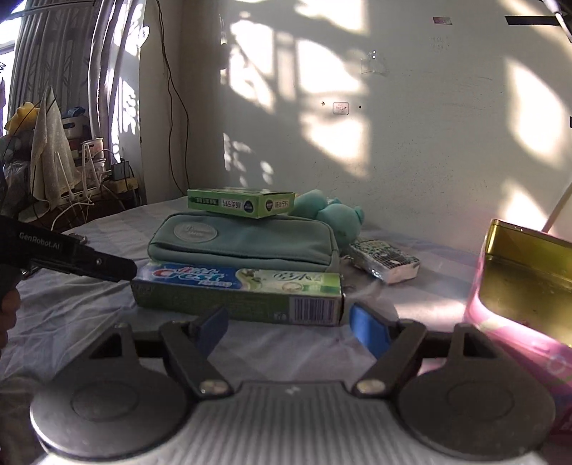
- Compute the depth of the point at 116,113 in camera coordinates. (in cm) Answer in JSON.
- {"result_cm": 78.3}
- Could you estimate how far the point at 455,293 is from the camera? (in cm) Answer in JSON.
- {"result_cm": 26.2}
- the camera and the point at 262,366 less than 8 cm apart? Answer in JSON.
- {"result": false}
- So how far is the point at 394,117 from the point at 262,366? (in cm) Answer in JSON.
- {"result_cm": 42.7}
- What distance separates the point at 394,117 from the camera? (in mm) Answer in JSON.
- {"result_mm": 397}
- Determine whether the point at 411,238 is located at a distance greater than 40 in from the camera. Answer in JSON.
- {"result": false}
